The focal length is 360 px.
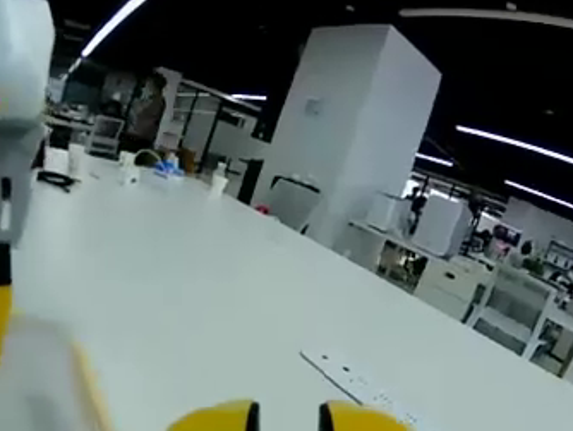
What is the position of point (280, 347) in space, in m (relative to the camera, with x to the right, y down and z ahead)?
(-0.008, 0.176, 0.459)

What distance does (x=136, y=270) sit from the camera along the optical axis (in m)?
0.542

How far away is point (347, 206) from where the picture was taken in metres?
3.157

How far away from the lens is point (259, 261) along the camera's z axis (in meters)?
0.839

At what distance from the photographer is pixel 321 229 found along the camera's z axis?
304.1 cm

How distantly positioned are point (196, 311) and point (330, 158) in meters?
2.773

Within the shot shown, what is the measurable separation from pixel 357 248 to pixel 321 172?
78.8 centimetres

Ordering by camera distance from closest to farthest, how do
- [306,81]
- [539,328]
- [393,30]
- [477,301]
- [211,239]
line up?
[211,239], [539,328], [477,301], [393,30], [306,81]

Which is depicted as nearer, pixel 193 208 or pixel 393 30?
pixel 193 208

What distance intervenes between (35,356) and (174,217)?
0.745m

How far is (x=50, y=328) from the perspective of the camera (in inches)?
12.19

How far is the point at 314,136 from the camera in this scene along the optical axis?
3.332 meters

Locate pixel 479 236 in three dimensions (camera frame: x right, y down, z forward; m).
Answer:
(2.923, 0.266, 4.921)

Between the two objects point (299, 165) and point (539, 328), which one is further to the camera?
point (299, 165)

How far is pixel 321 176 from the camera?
10.404 ft

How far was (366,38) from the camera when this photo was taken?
3.061m

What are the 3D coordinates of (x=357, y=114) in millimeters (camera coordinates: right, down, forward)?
(608, -879, 2992)

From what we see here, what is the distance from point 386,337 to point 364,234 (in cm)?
278.9

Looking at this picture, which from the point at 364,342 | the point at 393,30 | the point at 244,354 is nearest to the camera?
the point at 244,354

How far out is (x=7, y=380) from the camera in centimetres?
21.2

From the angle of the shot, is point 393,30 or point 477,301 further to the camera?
point 393,30

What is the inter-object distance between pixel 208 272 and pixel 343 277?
435 mm

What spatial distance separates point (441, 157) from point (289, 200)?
160.19 inches
